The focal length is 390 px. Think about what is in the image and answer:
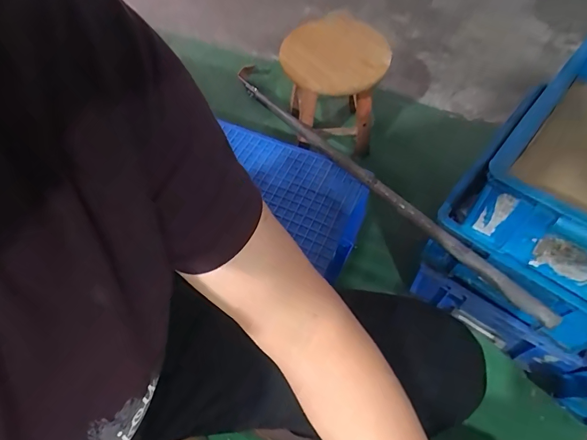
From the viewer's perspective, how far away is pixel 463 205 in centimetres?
69.7

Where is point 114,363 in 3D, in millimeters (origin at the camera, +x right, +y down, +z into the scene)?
(-99, 80, 218)

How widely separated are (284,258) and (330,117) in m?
0.962

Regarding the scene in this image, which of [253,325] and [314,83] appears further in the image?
[314,83]

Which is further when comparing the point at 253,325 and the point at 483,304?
the point at 483,304

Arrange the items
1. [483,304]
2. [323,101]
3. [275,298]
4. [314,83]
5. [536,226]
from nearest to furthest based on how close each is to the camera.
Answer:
[275,298], [536,226], [483,304], [314,83], [323,101]

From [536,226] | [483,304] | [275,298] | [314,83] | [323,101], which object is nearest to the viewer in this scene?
[275,298]

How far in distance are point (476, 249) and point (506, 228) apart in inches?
2.54

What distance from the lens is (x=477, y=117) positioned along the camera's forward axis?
3.776ft

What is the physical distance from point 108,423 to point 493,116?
4.015 ft

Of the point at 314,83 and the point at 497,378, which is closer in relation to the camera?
the point at 497,378

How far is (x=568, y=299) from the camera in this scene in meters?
0.554

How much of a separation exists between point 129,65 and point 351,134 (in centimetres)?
94.5

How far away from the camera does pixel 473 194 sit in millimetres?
676

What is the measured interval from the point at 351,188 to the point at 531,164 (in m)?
0.336

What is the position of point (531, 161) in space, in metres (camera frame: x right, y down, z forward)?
(0.425, -0.105, 0.703)

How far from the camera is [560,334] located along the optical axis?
2.064 feet

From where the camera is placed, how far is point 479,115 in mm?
1188

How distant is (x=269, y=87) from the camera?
1341 millimetres

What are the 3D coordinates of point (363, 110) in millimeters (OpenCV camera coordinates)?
(182, -283, 1019)

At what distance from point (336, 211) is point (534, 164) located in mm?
366

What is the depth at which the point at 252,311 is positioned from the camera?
0.924 feet

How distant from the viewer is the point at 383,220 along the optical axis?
956 mm
